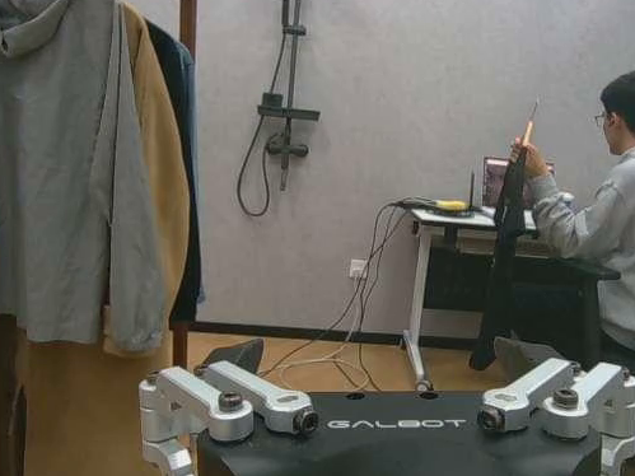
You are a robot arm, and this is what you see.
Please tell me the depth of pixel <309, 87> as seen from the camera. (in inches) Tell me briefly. The distance from the camera to pixel <309, 87> is 91.7 in.
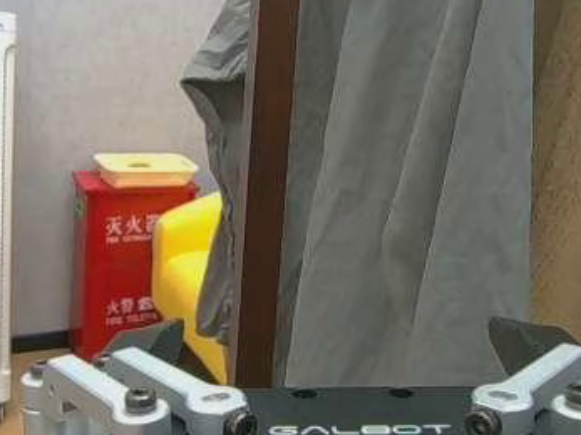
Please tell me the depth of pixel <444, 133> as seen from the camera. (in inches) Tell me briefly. The distance from the camera to pixel <444, 133> is 15.7 in.
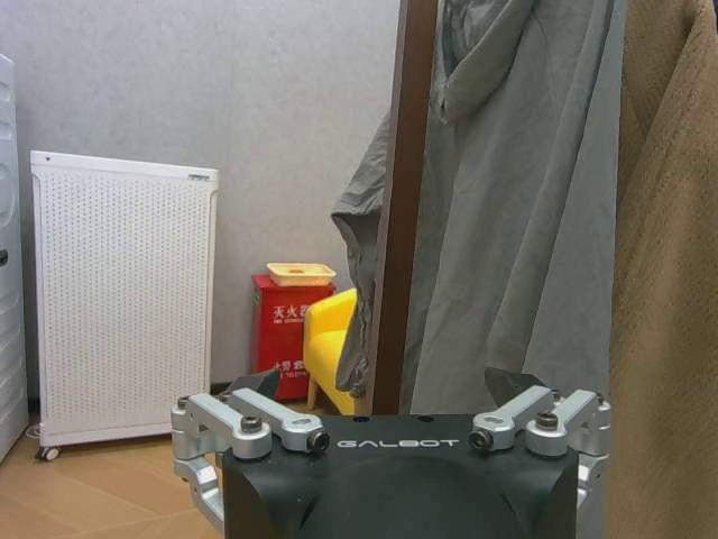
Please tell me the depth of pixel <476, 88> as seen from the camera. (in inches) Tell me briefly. The distance from the camera to pixel <476, 88> is 18.1 in.
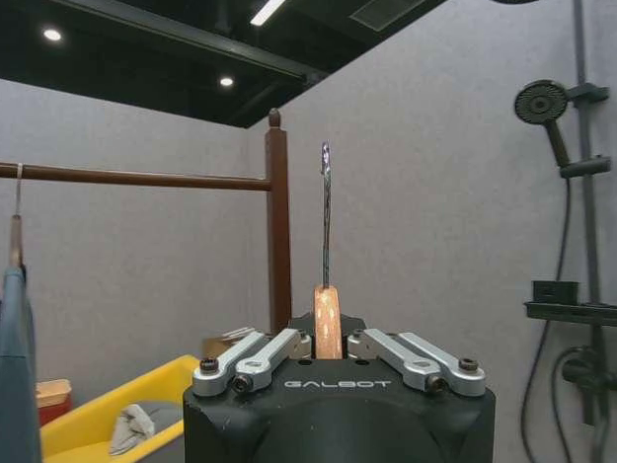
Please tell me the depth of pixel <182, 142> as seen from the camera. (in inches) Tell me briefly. The distance from the camera to pixel <182, 142> is 88.8 in.
